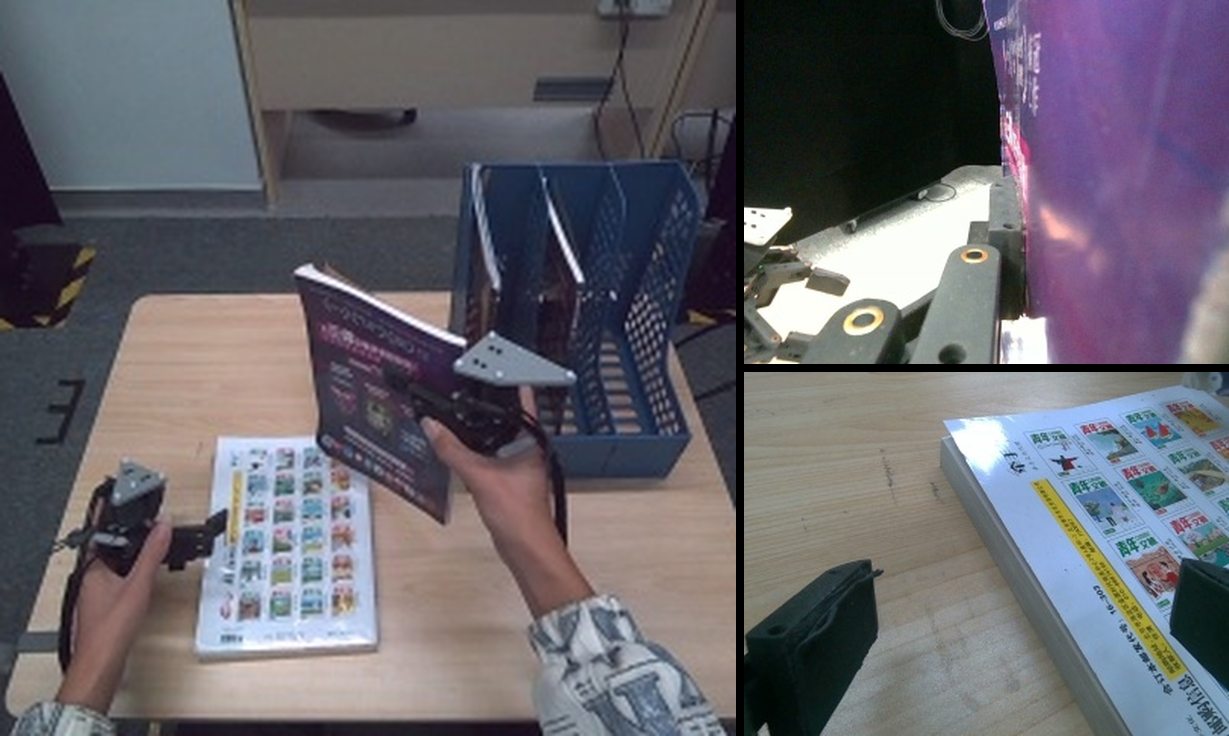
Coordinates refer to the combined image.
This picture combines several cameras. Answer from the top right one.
what's the gap in depth from point [758, 38] to point [829, 199]
Answer in m. Answer: 0.34
At what distance from the camera does point [785, 250] appear? Answer in m. Answer: 0.36
closer one? point [847, 18] / point [941, 90] Answer: point [847, 18]
Estimate depth: point [928, 166]. Answer in m. Answer: 1.64
At what distance from the camera does point [913, 17] appear? Answer in m. Answer: 1.31
Next, the distance between point [941, 90] and point [829, 199]. Answer in m. Answer: 0.67
